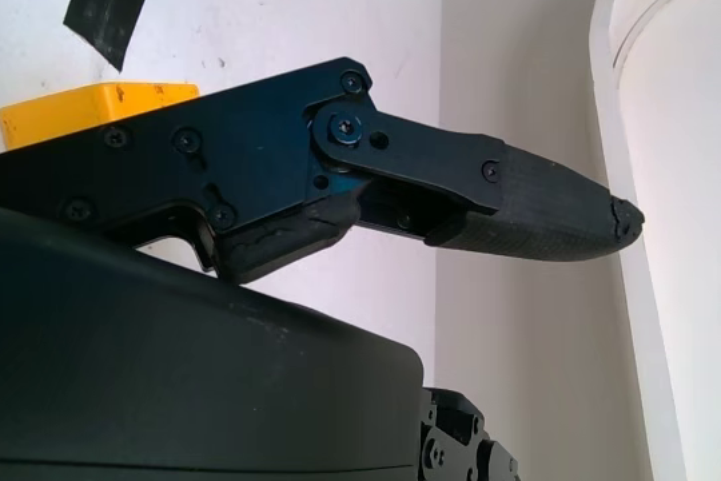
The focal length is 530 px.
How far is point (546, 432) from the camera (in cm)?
89.1
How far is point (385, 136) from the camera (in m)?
0.090
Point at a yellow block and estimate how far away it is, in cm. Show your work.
Location: (84, 108)
Opposite edges: (2, 129), (178, 82)
Size in pixels = √((178 - 2)² + (129 - 82)²) = 182 px
Real size ≈ 5.7 cm
Distance = focal length · real size / size in pixels = 530 · 5.7 / 182 = 16.6 cm
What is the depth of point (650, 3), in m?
1.059
